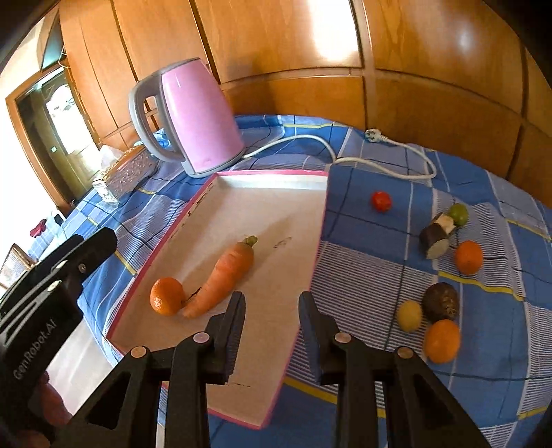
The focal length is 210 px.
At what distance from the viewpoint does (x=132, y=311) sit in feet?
0.65

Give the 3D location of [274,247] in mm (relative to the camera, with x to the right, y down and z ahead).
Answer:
(4, 8, 243)

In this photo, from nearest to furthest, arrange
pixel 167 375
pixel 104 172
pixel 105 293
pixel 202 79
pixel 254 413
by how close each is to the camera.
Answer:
pixel 167 375, pixel 254 413, pixel 105 293, pixel 202 79, pixel 104 172

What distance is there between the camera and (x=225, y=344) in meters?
0.08

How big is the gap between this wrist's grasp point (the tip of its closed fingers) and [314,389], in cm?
9.0

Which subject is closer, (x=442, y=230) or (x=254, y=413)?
(x=254, y=413)

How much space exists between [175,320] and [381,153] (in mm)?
418

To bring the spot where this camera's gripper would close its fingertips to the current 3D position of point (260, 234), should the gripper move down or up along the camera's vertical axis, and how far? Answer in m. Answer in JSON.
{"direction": "up", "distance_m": 0.043}

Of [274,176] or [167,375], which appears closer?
[167,375]

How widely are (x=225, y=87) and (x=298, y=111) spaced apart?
0.22 meters

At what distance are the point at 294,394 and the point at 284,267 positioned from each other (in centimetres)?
12.8

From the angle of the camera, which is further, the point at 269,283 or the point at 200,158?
the point at 200,158

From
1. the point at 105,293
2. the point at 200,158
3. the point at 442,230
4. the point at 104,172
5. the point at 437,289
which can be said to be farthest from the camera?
the point at 104,172

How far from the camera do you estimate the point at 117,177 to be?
0.42 m

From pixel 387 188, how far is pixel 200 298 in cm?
27.8

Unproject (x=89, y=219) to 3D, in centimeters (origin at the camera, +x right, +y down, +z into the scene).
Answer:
(-56.5, -6.5, 47.7)

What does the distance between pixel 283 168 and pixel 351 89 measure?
248 millimetres

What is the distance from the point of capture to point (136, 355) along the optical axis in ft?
0.20

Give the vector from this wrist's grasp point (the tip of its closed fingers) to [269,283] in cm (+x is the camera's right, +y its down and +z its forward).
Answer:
(-0.3, 0.7, 8.4)

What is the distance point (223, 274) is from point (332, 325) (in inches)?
5.35

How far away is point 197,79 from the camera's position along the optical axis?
278mm

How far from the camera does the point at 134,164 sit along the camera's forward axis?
0.46 metres

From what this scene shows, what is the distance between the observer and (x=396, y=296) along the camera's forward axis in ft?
0.58

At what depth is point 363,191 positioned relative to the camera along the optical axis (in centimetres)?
27.7

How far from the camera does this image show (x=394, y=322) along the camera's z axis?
16.2 cm

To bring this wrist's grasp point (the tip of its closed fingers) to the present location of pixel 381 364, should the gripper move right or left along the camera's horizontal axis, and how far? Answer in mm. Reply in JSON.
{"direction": "right", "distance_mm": 42}

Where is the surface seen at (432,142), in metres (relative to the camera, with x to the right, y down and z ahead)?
(0.347, -0.212, 0.323)
